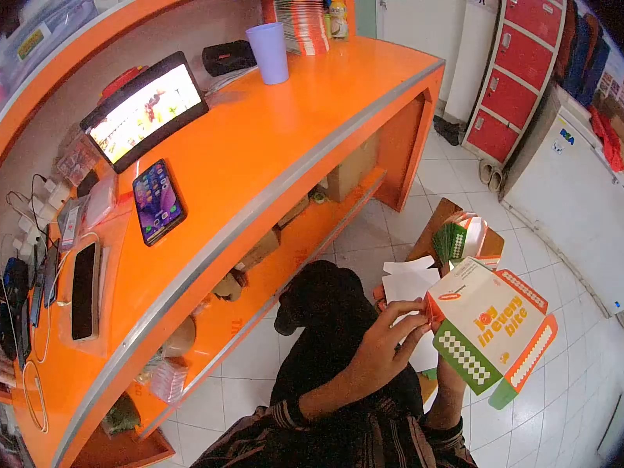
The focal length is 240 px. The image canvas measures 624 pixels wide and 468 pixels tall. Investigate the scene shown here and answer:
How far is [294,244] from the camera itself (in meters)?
1.02

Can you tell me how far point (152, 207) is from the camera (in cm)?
30.9

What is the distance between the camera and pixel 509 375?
155 mm

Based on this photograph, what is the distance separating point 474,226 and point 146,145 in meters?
0.79

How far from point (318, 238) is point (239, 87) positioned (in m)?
0.68

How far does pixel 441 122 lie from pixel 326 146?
1.85m

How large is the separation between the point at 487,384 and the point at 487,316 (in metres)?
0.09

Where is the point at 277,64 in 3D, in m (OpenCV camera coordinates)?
(-0.072, -0.372, 0.424)

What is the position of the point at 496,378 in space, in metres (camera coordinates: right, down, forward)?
(0.198, 0.149, 0.160)

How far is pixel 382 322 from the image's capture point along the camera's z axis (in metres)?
0.27

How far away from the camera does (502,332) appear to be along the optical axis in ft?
0.64

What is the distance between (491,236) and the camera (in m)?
0.67

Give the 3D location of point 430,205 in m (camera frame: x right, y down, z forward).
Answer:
(0.691, -0.173, 1.277)

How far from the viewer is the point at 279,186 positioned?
12.28 inches

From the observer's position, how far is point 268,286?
3.143 feet

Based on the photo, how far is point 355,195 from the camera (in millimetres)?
1079

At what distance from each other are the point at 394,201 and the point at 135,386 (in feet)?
5.33
